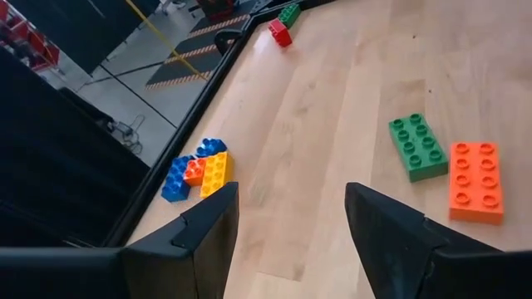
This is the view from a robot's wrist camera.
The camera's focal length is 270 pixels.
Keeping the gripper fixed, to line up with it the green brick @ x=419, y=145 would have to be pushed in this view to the left.
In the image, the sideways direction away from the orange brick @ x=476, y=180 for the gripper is left.
